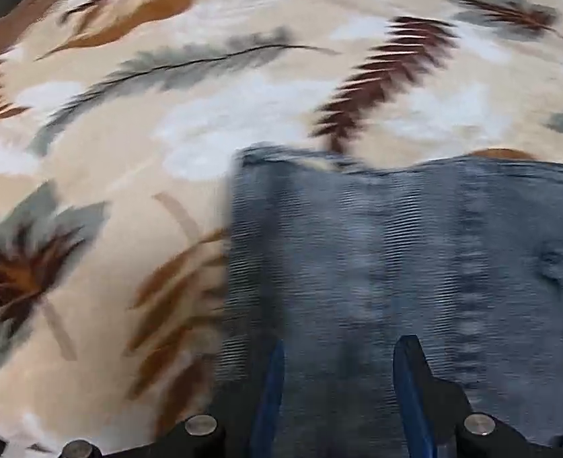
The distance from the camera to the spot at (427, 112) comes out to 0.273 metres.
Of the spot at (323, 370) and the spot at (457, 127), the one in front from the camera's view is the spot at (323, 370).
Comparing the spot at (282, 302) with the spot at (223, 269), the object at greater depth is the spot at (223, 269).
